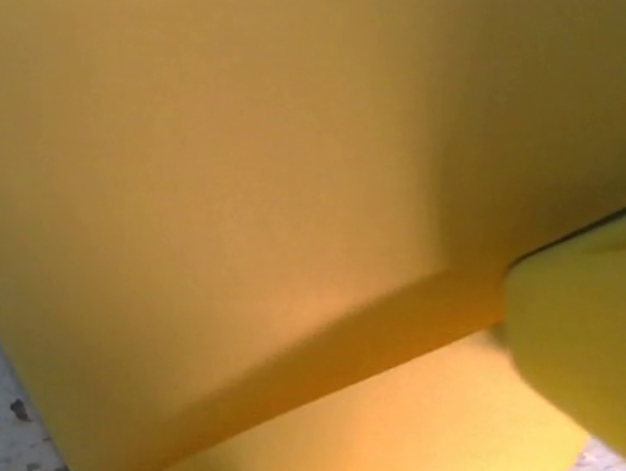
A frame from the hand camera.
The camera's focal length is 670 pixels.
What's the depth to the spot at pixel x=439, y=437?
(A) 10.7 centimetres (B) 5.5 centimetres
A
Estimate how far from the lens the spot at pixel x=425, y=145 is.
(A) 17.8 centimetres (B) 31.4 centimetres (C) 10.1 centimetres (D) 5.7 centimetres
C
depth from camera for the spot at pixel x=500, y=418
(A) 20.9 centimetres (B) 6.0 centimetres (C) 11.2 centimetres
C
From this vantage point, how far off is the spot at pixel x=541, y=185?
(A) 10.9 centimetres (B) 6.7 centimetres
A
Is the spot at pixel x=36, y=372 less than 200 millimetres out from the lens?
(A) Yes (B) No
A
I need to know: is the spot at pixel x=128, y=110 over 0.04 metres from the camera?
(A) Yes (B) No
A
